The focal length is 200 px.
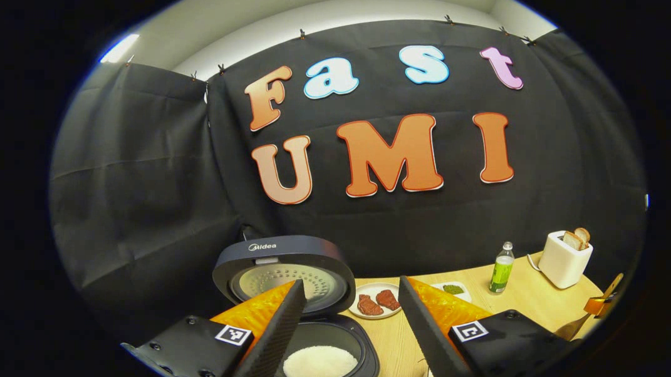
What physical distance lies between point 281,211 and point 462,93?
98.8 cm

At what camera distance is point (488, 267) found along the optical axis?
0.576 m

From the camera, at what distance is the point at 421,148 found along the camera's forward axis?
0.658m

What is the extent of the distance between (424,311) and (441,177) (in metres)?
0.675

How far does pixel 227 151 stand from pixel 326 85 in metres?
0.668

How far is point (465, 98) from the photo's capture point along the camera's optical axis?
57.0cm

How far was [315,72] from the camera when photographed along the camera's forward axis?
0.745m

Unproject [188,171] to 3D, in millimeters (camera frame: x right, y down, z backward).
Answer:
(-708, -104, -777)

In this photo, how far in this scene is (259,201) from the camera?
3.335ft

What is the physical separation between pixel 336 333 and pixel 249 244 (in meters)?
0.281

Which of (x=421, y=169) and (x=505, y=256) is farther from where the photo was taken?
(x=421, y=169)

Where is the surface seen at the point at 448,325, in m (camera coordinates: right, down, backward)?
(0.055, 0.077, -0.064)

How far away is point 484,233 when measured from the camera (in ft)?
2.008

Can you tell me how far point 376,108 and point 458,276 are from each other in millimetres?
789

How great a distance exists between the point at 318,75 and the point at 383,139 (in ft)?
1.435

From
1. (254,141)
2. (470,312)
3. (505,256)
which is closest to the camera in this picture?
(470,312)

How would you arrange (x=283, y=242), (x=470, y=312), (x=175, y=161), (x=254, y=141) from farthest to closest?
(x=254, y=141) > (x=175, y=161) > (x=283, y=242) > (x=470, y=312)

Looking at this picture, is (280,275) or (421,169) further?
(421,169)

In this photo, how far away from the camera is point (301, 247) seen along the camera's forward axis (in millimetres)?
243

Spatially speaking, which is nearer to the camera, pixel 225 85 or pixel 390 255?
pixel 390 255

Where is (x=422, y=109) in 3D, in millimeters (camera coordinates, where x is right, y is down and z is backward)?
(314, -335, -633)

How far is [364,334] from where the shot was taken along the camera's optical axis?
0.874ft

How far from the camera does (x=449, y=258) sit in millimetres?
679
